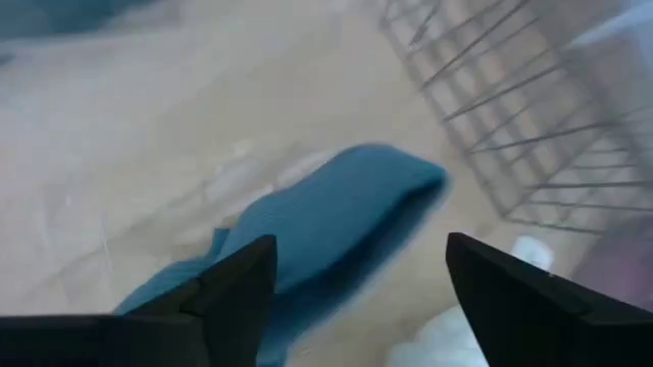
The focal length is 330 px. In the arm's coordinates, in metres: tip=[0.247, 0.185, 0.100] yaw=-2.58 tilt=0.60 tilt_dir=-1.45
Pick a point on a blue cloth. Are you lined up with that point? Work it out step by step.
Blue cloth: pixel (330, 236)
Going straight down, the gripper lands at: (302, 246)
Error right in the picture ≈ 0.017 m
Error up in the picture ≈ 0.006 m
Picture right, in the arm's axes = (cos(yaw), sin(yaw)) = (cos(-2.58), sin(-2.58)) = (-0.846, -0.533)
Picture up, in the arm's axes = (-sin(yaw), cos(yaw)) = (0.533, -0.846)
Move = error right × picture right + error up × picture up = 0.017 × (-0.846, -0.533) + 0.006 × (0.533, -0.846) = (-0.011, -0.014) m
Goal = tip + move = (0.247, 0.185) + (-0.011, -0.014) = (0.236, 0.171) m
Distance to move = √((-0.011)² + (-0.014)²) = 0.018 m
Lined up (within 0.02 m)? 0.018 < 0.02, so yes
